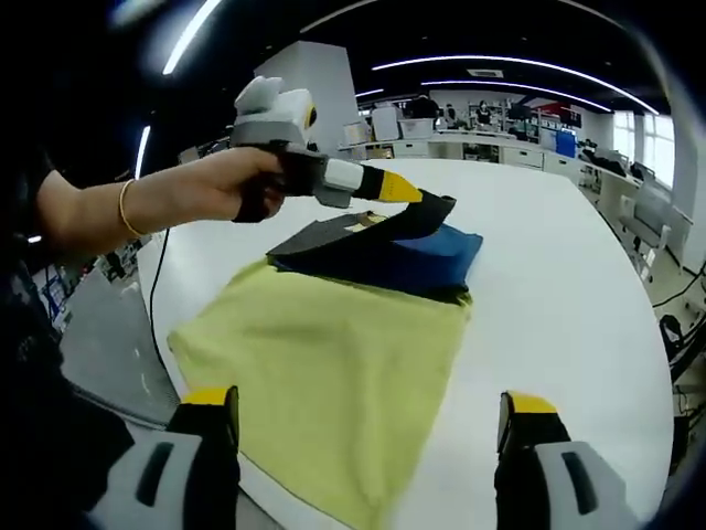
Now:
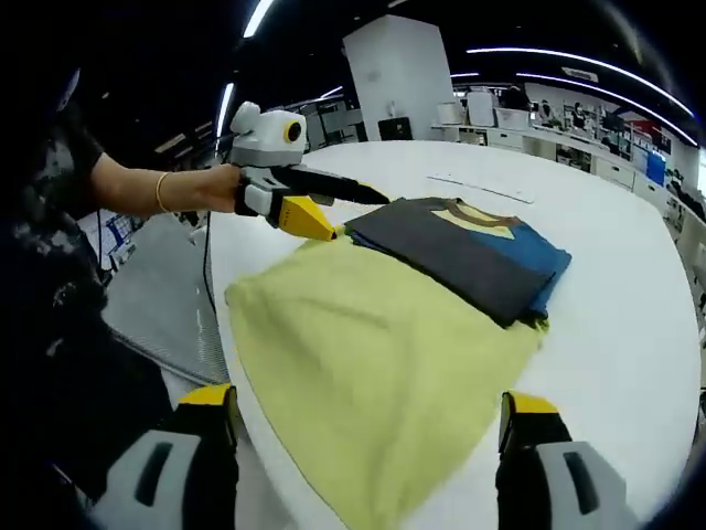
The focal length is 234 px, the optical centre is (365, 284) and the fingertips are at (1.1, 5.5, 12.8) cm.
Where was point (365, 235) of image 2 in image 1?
[288, 260]
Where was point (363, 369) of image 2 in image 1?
[314, 379]
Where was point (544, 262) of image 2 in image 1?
[456, 247]
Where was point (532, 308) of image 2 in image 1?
[452, 287]
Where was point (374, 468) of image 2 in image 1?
[351, 465]
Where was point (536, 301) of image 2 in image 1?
[454, 281]
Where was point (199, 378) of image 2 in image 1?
[160, 424]
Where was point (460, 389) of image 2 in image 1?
[406, 375]
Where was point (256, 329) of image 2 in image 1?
[204, 369]
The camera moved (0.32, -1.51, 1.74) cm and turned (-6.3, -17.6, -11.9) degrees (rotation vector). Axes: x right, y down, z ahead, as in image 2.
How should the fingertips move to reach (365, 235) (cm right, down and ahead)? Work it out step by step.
In image 1: (288, 260)
Lens distortion: small
Corrected for the turn = (288, 260) rotated by (6.3, 17.6, 11.9) degrees = (370, 228)
Disparity in y = 228 − 235 = -7 px, too small to triangulate
Depth ≈ 35.6 cm
Right of the camera = (x − centre x) × depth / focal length = (365 − 365) × 35.6 / 234 = 0.0 cm
Down from the camera = (y − centre y) × depth / focal length = (235 − 284) × 35.6 / 234 = -7.5 cm
Offset = (right, down, depth) − fingertips = (0.0, -7.5, 35.6) − (1.1, 5.5, 12.8) = (-1.1, -13.0, 22.8) cm
Would closing now pinch that exact spot? no
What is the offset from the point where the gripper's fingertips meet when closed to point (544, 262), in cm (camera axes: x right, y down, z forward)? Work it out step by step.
In image 1: (456, 247)
Lens distortion: too large to triangulate
Depth ≈ 23.1 cm
Right of the camera ≈ 22.7 cm
Down from the camera ≈ -2.8 cm
Offset = (right, down, depth) − fingertips = (22.7, -2.8, 23.1) − (1.1, 5.5, 12.8) = (21.6, -8.3, 10.3) cm
Would closing now pinch that exact spot? no
